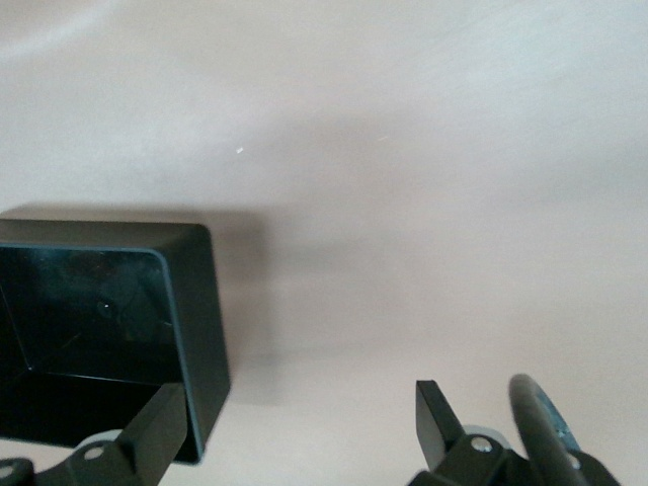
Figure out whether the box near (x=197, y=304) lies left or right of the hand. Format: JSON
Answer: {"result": "left"}
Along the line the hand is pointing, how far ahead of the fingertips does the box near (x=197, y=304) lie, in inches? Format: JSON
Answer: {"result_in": 8.6}
